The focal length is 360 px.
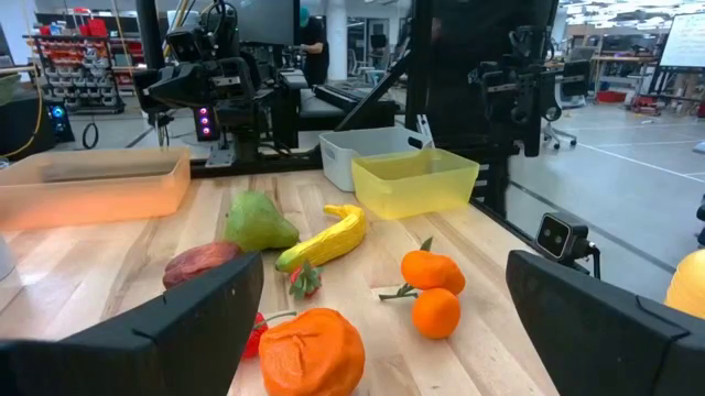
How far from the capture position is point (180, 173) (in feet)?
1.94

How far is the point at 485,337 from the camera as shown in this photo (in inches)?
12.65

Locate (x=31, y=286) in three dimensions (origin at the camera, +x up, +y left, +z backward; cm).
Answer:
(-9.3, 35.2, -38.3)

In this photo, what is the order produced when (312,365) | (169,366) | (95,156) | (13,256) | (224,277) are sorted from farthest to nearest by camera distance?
(95,156), (13,256), (312,365), (224,277), (169,366)

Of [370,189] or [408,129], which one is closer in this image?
[370,189]

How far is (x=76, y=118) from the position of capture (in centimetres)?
488.7

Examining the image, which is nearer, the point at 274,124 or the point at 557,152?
the point at 274,124

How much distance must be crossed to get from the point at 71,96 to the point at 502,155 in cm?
584.3

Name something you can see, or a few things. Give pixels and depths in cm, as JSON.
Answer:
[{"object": "pepper", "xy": [314, 351], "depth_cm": 23.1}]

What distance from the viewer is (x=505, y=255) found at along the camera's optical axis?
45.3 cm

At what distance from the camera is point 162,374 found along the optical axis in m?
0.06

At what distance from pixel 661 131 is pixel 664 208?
99.44 inches

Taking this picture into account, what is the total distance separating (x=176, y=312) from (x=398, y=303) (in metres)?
0.32

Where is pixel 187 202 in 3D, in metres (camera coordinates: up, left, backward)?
(-0.003, 0.281, -0.596)

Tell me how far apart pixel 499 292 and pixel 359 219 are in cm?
18.9

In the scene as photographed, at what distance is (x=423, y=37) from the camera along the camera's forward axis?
72.9 centimetres

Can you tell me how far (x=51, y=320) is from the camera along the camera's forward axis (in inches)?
13.21

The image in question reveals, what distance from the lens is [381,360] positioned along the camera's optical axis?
0.30 meters
